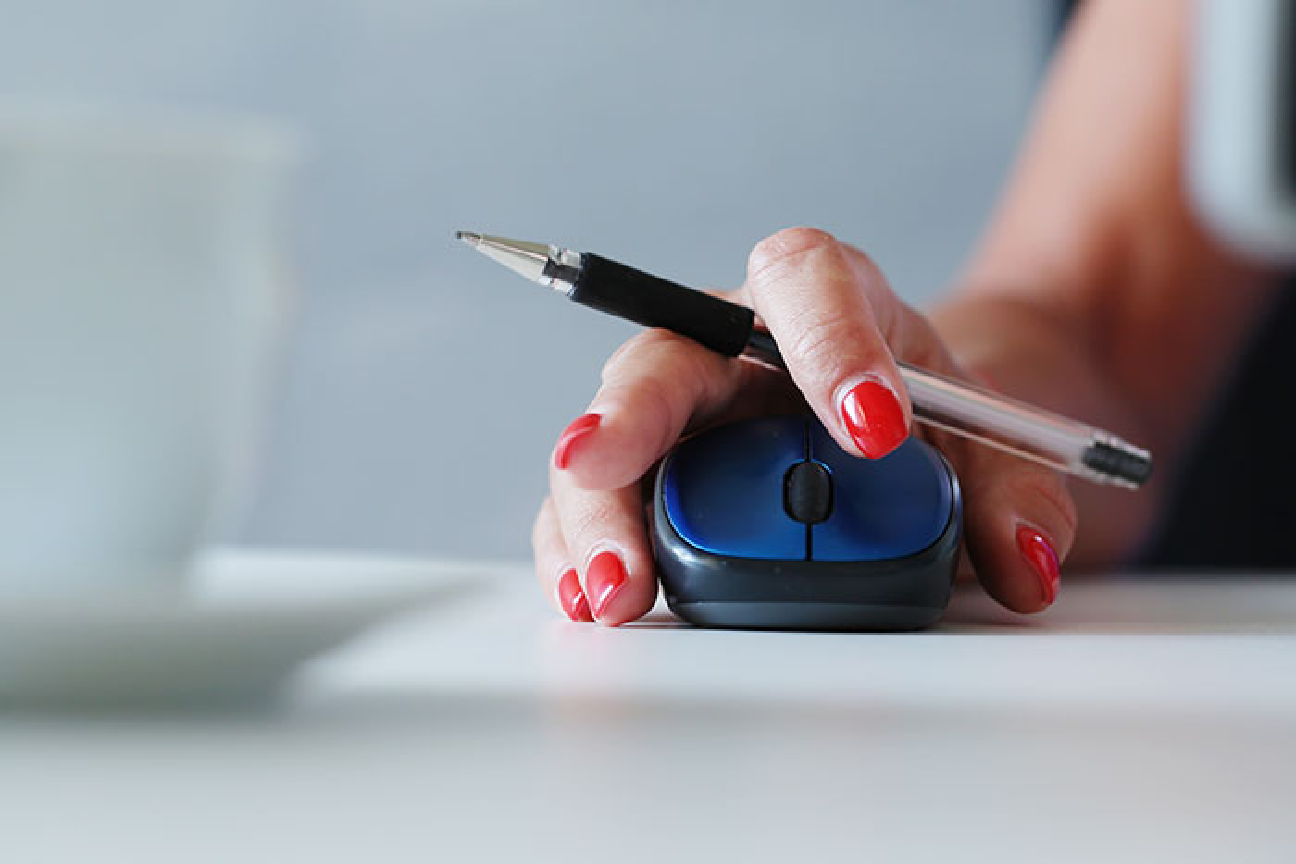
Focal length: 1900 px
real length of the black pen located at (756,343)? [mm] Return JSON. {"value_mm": 146}
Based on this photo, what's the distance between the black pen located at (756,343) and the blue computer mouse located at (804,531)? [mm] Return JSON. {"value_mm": 56}
